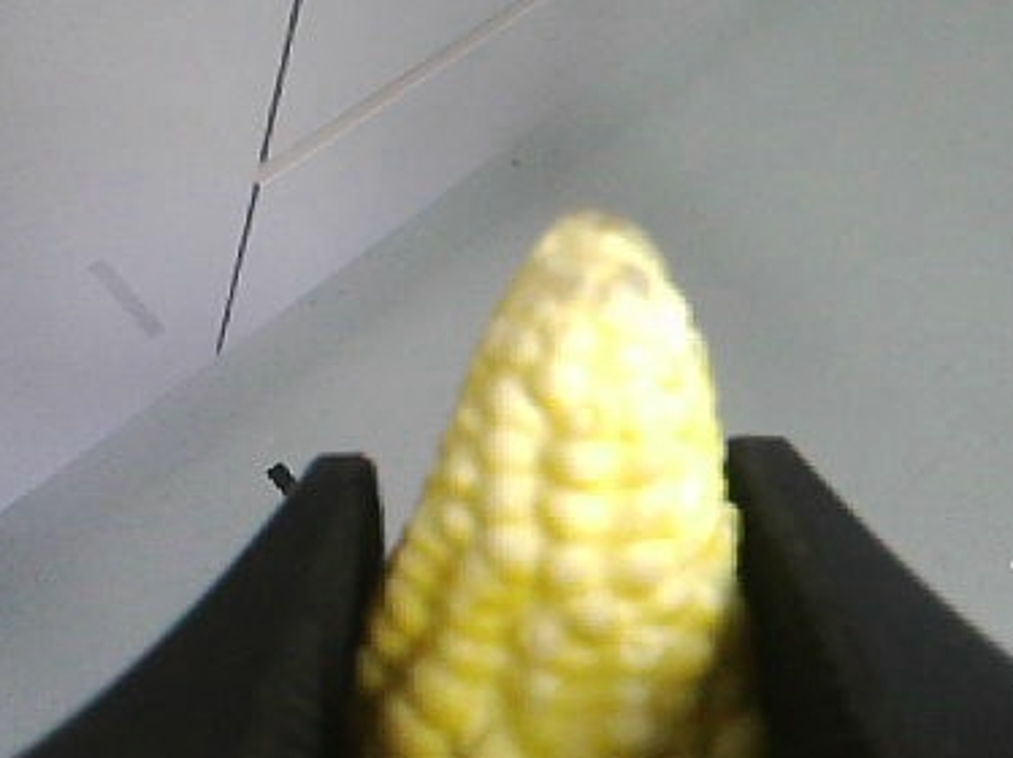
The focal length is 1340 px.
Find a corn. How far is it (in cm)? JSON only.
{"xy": [556, 716], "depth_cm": 8.4}
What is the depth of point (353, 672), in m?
0.088
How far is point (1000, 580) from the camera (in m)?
1.426
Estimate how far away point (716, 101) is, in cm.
163.7
